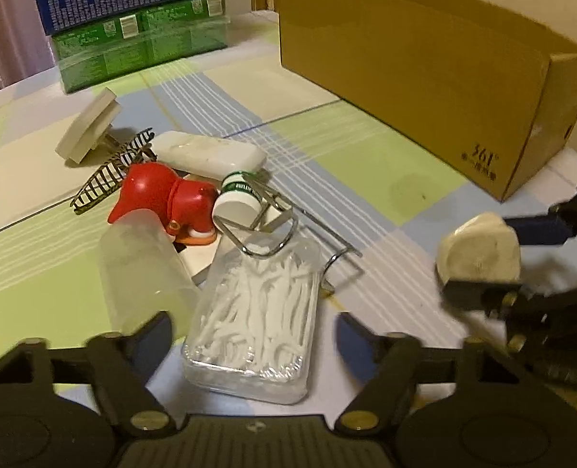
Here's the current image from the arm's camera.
Distance of the point at 399,227 from the lens?
=> 9.6 inches
In this picture, how far from the camera is the point at 46,106?
=> 15.5 inches
Tell me: the point at 511,15 or the point at 42,225, which is nearer the camera?
=> The point at 42,225
Who's farther from the camera here, the point at 353,85 or the point at 546,252?
=> The point at 353,85
is the camera less than 17 inches away from the point at 259,157
Answer yes or no.
=> Yes
